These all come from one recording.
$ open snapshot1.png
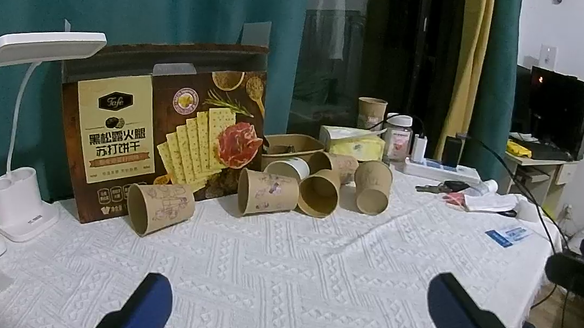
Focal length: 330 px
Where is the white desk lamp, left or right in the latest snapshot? left
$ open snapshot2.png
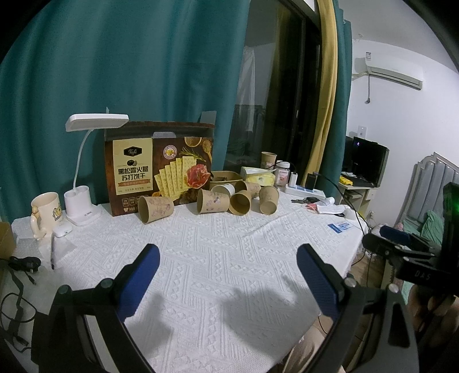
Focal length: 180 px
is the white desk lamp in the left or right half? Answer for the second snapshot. left
